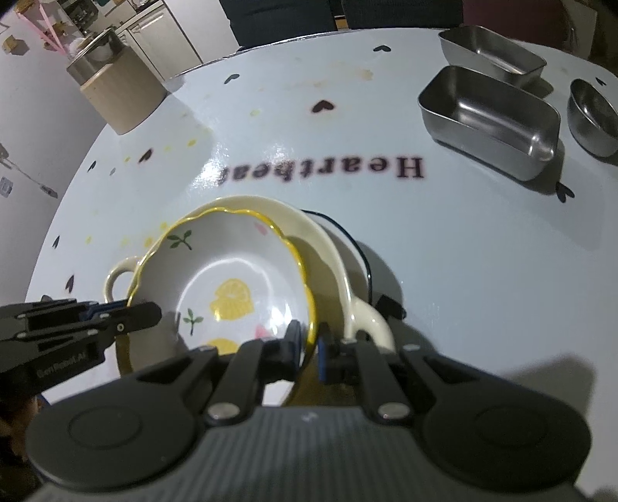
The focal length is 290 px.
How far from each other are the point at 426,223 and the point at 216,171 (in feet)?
0.791

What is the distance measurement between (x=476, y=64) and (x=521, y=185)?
0.175 meters

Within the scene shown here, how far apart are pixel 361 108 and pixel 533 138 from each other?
203 mm

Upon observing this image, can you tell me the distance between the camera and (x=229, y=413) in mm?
54

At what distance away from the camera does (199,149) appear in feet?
1.147

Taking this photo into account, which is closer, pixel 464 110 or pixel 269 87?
pixel 464 110

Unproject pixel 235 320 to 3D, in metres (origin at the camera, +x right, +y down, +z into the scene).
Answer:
(-0.047, 0.037, 0.181)

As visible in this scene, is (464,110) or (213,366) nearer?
(213,366)

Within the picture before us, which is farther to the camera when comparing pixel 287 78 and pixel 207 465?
pixel 287 78

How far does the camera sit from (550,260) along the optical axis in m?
0.177

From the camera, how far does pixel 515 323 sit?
0.561 feet

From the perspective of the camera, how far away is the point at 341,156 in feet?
0.901

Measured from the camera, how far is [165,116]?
434mm

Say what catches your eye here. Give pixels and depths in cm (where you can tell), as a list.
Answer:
- small steel bowl (593, 116)
- dark-rimmed plate (352, 256): 18.1 cm
- cream dish (332, 255): 15.5 cm

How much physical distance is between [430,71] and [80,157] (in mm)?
1148

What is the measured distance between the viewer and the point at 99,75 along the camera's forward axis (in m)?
0.335

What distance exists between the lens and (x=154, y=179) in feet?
1.167

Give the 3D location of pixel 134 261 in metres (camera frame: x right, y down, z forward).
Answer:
(-0.142, -0.001, 0.205)
